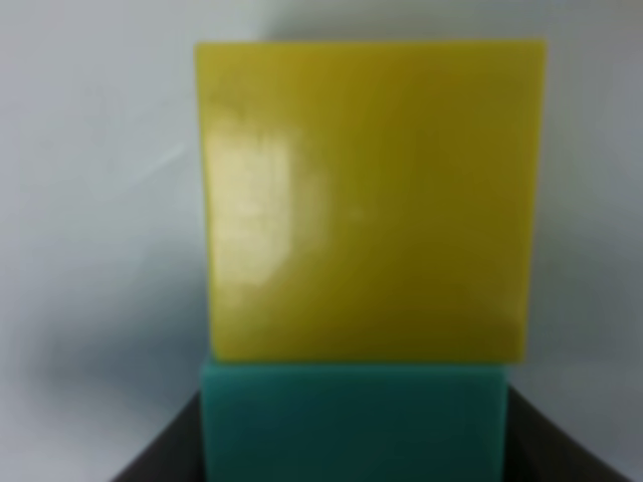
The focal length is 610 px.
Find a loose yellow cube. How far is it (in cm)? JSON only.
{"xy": [368, 200], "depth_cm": 8.6}
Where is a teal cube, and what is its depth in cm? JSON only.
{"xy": [351, 421], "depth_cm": 9.3}
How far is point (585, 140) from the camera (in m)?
0.117
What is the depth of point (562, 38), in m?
0.113
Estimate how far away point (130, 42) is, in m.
0.119
